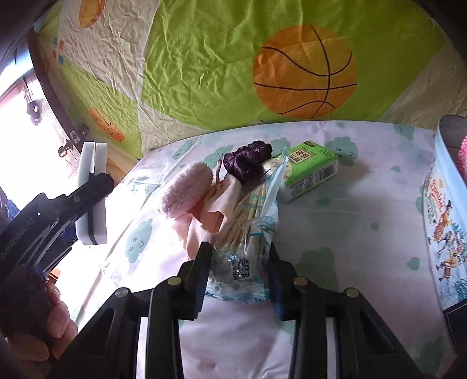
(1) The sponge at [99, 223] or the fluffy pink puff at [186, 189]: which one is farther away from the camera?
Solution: the fluffy pink puff
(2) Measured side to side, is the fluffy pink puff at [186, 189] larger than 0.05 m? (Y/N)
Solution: N
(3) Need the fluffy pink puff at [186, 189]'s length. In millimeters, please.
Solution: about 70 mm
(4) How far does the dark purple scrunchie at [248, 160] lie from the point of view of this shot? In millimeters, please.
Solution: about 183 mm
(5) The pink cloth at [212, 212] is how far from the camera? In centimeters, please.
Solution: about 16.0 cm
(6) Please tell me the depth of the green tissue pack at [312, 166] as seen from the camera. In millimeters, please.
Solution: about 153 mm
